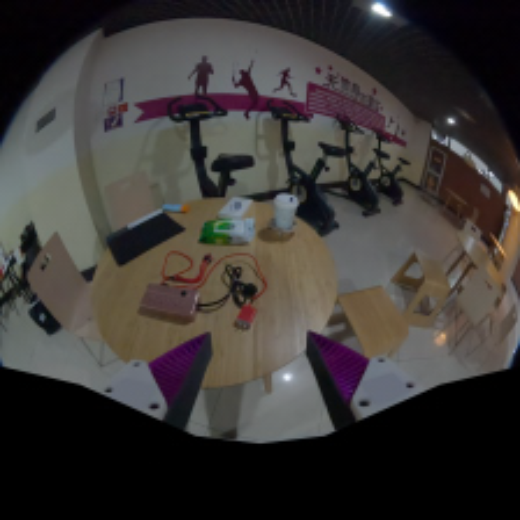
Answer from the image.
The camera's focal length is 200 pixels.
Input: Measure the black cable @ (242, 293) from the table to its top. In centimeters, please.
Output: 3.0
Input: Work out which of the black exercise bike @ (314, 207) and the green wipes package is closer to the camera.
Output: green wipes package
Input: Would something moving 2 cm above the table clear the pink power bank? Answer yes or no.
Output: no
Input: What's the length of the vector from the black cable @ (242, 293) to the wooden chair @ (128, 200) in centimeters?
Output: 135.1
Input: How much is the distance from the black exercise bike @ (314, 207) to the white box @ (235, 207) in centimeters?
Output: 169.0
